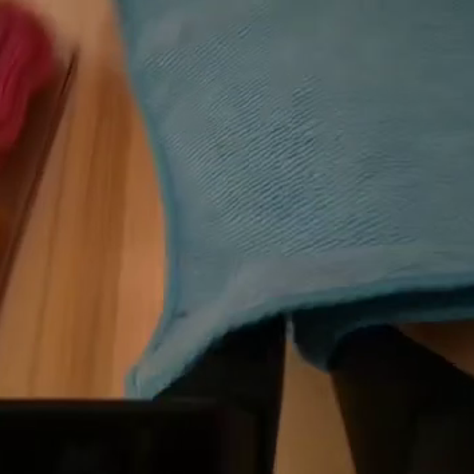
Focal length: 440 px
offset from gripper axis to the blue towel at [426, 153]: 3 centimetres right; 4 centimetres up.
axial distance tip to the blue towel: 2 centimetres.
